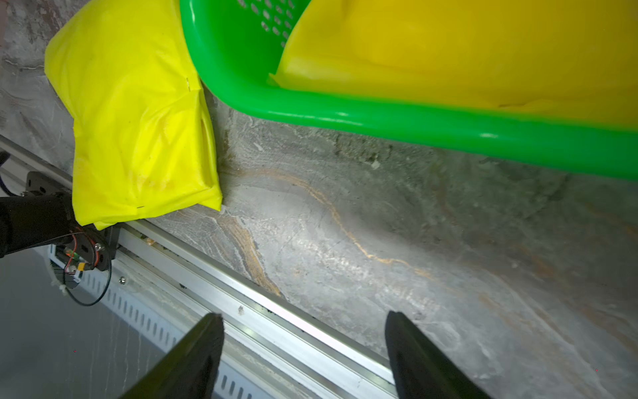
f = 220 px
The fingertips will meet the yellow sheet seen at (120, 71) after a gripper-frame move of 18.8 centimetres left, 9.4 centimetres up and 18.4 centimetres forward.
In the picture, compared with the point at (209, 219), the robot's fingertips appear lower.
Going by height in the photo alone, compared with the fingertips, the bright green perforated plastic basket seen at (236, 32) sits higher.
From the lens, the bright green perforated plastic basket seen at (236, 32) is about 14.0 centimetres away.
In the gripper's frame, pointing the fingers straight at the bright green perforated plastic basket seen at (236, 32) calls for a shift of 4.7 centimetres left and 11.2 centimetres up.
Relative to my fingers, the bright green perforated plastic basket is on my left.
